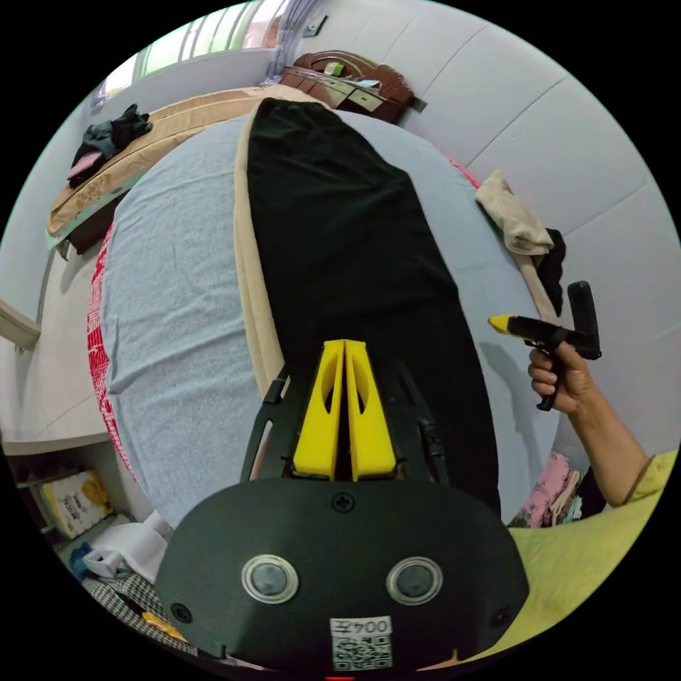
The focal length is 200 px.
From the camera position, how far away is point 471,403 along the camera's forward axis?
27.1 cm

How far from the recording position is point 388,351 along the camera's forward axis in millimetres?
241

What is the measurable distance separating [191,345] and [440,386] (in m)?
0.310

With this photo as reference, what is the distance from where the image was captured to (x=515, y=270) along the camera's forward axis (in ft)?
1.553

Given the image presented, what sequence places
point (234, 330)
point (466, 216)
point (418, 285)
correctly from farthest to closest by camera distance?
1. point (466, 216)
2. point (418, 285)
3. point (234, 330)

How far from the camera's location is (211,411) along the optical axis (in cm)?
17.0

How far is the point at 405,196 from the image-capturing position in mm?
324

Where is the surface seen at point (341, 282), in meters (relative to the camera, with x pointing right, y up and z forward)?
(-0.004, 0.080, 0.240)

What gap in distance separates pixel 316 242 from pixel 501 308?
431 millimetres

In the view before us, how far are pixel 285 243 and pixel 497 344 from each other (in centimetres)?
42.5

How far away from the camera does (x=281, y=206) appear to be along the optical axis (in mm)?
239

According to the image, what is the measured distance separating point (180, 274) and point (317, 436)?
25.1 centimetres

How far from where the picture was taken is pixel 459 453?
245 mm

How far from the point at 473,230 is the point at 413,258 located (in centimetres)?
33.0

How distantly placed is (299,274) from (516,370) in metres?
0.483

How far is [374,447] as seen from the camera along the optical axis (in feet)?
0.219

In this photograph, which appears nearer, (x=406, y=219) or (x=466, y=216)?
(x=406, y=219)

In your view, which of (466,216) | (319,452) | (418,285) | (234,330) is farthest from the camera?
(466,216)

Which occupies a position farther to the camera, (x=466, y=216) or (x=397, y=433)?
(x=466, y=216)

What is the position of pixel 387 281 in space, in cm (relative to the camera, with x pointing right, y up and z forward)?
(5.9, 9.1, 26.4)

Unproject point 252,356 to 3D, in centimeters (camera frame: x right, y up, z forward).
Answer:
(-9.6, -1.0, 19.4)

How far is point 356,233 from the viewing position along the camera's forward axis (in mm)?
264

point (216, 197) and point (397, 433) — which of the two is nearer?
point (397, 433)
